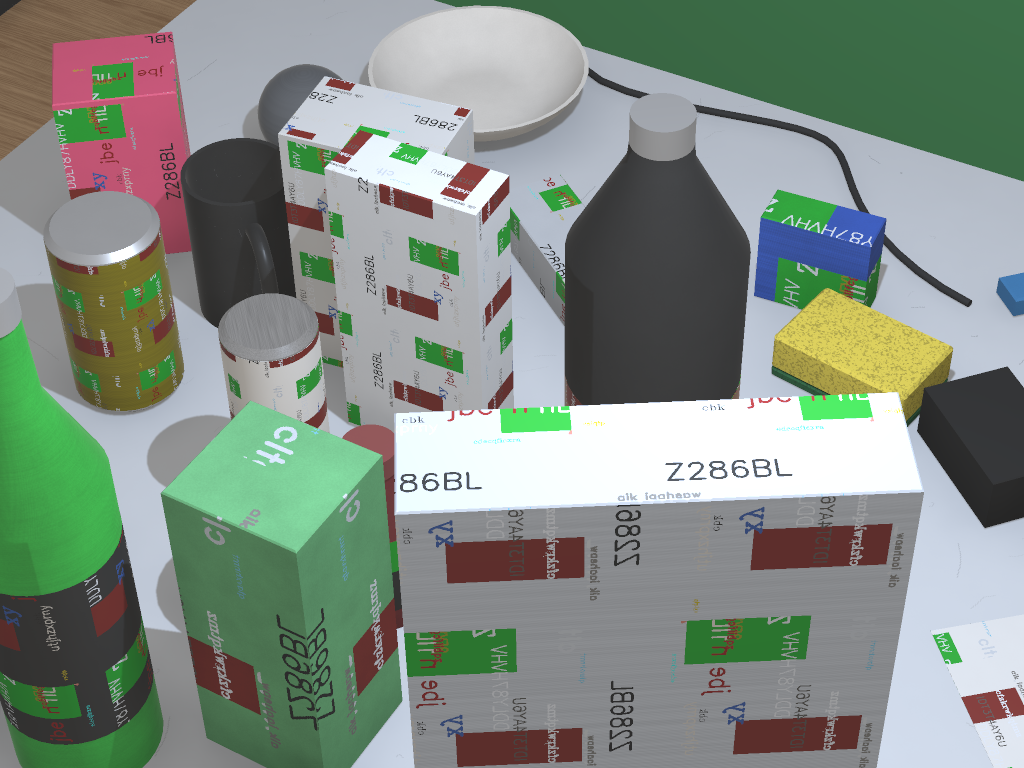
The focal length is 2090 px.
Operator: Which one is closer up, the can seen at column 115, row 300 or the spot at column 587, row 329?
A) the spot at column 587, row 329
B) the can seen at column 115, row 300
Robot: A
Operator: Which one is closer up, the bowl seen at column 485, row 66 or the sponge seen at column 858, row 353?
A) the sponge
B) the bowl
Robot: A
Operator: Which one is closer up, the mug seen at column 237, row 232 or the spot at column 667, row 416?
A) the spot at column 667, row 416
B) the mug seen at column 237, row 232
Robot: A
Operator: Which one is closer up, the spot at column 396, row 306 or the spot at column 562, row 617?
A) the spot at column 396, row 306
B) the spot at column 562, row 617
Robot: B
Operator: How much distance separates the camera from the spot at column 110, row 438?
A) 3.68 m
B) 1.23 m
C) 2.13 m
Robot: B
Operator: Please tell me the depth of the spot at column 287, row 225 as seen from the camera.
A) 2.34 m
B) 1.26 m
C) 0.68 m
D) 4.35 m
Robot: B
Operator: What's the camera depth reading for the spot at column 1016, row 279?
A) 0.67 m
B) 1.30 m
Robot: B
